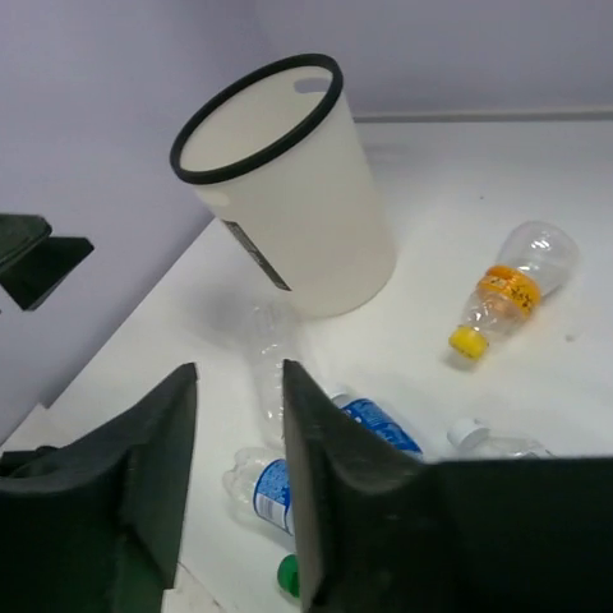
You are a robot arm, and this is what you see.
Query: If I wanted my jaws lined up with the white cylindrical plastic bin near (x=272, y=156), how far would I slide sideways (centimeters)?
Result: From here, 2 centimeters right.
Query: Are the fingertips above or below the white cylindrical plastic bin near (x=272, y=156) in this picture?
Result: The fingertips appear below the white cylindrical plastic bin near (x=272, y=156) in the picture.
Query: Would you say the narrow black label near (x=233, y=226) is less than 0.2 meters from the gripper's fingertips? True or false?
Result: false
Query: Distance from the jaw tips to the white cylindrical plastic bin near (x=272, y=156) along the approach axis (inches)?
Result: 12 inches along the approach axis.
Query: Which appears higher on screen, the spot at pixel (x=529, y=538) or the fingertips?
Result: In the shot, the fingertips appear higher than the spot at pixel (x=529, y=538).
